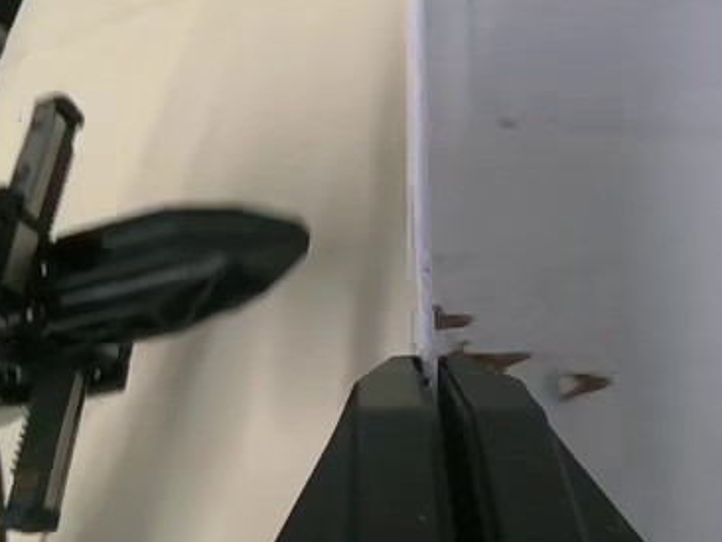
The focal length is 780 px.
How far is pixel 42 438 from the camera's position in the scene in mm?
201

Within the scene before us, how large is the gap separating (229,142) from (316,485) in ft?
1.00

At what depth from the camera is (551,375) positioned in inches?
5.37

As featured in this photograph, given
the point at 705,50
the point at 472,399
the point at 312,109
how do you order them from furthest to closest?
1. the point at 312,109
2. the point at 705,50
3. the point at 472,399

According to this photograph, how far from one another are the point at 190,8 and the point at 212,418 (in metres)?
0.25

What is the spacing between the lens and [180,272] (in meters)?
0.19

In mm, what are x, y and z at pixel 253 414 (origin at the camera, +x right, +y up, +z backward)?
(-38, -51, -273)

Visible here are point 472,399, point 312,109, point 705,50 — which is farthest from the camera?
point 312,109

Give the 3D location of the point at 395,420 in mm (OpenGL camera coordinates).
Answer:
(3, -14, -74)

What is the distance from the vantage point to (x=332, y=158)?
30.2cm

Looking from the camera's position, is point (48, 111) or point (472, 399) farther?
point (48, 111)

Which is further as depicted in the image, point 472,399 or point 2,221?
point 2,221

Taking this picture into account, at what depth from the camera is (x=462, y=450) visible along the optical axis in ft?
0.24

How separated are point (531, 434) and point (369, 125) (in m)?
0.23

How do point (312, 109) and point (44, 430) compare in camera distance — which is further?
point (312, 109)

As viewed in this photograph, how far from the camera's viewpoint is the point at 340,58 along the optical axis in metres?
0.33

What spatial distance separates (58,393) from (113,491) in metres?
0.12

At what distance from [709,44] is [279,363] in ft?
0.55

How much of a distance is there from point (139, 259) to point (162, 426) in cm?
12.8

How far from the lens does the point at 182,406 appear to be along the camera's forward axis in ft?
0.98

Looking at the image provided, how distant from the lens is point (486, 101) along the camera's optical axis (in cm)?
17.3

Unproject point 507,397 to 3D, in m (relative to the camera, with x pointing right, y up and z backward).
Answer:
(0.015, -0.013, -0.078)

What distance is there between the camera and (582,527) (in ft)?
0.21
